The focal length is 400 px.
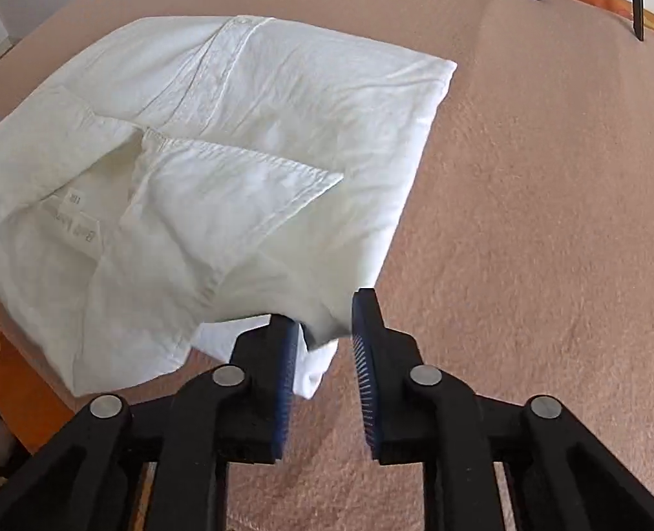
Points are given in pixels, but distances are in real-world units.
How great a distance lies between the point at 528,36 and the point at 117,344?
1.206 ft

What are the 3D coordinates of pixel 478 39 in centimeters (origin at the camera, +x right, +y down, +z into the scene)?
(12.6, -17.9, 26.9)

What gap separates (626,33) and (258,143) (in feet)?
1.339

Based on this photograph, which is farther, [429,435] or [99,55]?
[99,55]

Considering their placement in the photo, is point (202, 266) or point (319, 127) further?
point (319, 127)

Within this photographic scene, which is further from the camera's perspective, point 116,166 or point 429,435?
point 116,166

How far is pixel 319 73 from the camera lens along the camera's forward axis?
19.1cm

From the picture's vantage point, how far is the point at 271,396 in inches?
3.21

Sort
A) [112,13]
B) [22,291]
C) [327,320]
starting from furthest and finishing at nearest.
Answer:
1. [112,13]
2. [22,291]
3. [327,320]

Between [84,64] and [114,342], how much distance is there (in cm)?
20.1

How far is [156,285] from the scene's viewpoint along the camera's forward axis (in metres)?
0.140

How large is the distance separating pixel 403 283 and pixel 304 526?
121mm

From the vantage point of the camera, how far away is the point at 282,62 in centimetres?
19.8

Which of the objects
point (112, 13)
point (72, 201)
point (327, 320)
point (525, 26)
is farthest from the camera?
point (112, 13)

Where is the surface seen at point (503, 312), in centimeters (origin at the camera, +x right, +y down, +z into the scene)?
(8.4, 2.5, 17.9)

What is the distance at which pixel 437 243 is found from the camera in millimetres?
196

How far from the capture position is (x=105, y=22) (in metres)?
0.358

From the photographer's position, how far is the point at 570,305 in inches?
6.93

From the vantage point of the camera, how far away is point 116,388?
13.8 cm

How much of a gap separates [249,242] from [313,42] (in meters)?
0.134

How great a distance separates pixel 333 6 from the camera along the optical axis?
0.303 meters

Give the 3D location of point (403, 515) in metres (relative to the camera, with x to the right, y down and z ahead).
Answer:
(0.032, 0.108, 0.144)

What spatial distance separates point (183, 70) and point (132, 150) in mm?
62
